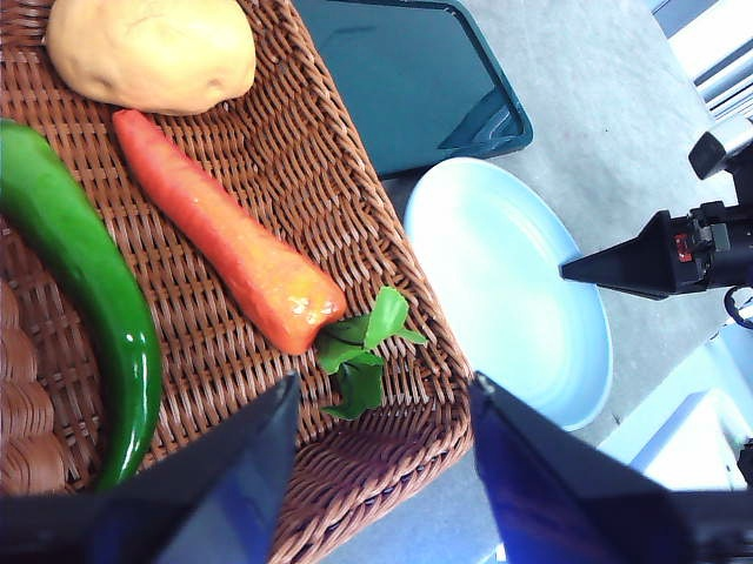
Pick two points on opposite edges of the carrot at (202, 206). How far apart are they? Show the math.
Actual size ≈ 14.0 cm
Edge pixels: (114, 113), (319, 329)
Size in the image = √((319 − 114)² + (329 − 113)²) = 298 px
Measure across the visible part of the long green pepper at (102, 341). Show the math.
Actual size ≈ 13.9 cm
Edge pixels: (30, 129), (143, 458)
Size in the image = √((143 − 30)² + (458 − 129)²) = 348 px
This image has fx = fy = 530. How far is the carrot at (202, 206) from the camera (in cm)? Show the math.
Depth = focal length × actual size / size in the image = 530 × 14.0 / 298 = 24.9 cm
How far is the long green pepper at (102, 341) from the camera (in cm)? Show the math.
Depth = focal length × actual size / size in the image = 530 × 13.9 / 348 = 21.2 cm
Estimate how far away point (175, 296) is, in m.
0.253
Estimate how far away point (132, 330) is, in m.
0.210
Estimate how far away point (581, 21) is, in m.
0.708
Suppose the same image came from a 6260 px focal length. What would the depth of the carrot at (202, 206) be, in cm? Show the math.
Depth = focal length × actual size / size in the image = 6260 × 14.0 / 298 = 294.1 cm
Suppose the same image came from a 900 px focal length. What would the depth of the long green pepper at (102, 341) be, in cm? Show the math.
Depth = focal length × actual size / size in the image = 900 × 13.9 / 348 = 35.9 cm
